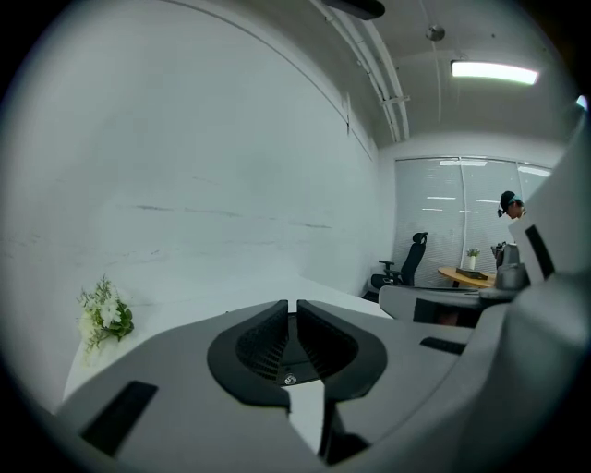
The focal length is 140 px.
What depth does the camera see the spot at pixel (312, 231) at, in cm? 80.1 centimetres
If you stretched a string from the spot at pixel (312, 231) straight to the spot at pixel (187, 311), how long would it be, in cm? 68.0 centimetres
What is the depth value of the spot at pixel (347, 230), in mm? 1178 millimetres
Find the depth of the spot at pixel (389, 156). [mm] 2044 millimetres
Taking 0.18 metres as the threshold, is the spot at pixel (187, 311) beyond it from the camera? yes
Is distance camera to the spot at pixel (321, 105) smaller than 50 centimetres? no
